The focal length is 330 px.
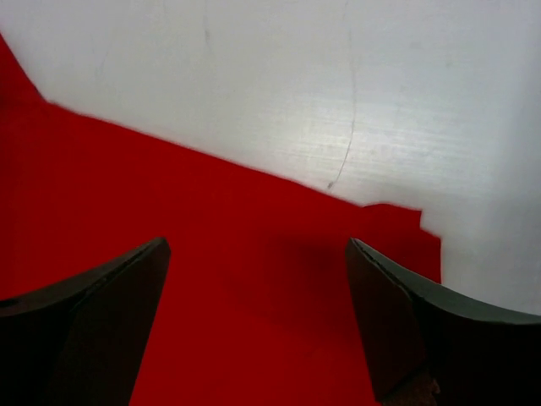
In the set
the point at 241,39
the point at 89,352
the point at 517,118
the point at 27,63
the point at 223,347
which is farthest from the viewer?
the point at 27,63

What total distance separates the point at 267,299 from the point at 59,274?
0.241 metres

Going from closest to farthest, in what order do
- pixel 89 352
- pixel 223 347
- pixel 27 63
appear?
pixel 89 352
pixel 223 347
pixel 27 63

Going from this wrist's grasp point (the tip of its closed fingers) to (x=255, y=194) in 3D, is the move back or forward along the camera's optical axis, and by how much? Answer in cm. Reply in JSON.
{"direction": "forward", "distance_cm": 12.7}

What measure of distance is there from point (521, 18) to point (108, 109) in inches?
13.38

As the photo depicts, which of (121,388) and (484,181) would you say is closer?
(121,388)

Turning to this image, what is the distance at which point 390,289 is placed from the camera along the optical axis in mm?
96

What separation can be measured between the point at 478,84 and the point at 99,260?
364 millimetres

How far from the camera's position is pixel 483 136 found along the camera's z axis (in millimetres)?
218

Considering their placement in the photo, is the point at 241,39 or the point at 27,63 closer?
the point at 241,39

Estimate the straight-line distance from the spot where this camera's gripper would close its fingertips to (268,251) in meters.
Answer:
0.128

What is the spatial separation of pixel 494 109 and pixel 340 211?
122 millimetres

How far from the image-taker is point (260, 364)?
0.287 m

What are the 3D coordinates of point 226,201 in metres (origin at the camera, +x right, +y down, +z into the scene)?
(-0.038, -0.005, 0.285)

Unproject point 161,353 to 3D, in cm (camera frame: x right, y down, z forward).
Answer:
(-10.8, 14.3, 32.2)

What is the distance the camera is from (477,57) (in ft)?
0.709

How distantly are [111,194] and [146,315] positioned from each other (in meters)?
0.239

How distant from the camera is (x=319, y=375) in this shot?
26.9 cm

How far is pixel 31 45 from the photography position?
354 mm

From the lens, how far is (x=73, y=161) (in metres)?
0.342

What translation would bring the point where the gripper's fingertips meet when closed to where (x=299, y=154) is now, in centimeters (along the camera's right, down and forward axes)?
(2.9, -5.9, 11.3)

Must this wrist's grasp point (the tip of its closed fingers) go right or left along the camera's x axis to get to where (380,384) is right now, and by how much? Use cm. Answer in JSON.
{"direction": "right", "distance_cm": 4.1}

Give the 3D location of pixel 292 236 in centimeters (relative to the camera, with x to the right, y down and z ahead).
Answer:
(1.8, 2.3, 26.8)

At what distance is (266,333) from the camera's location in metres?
0.282

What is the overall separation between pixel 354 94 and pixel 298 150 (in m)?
0.058

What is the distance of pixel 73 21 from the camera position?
1.090 ft

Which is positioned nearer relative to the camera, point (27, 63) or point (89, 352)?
point (89, 352)
